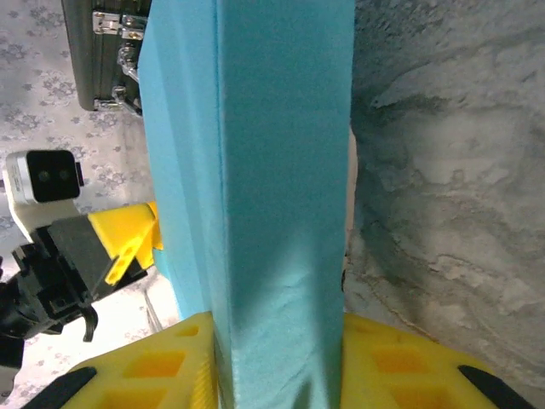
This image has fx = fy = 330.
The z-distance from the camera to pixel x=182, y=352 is 70 millimeters.
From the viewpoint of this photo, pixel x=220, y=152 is 56 millimeters away.
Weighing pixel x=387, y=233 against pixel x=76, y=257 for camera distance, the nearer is pixel x=387, y=233.
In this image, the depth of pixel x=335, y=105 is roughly 60 millimeters.
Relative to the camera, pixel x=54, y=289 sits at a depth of 241 millimeters.
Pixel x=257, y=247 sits 61 millimeters from the camera.
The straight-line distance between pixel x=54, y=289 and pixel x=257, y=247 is 245 millimeters.
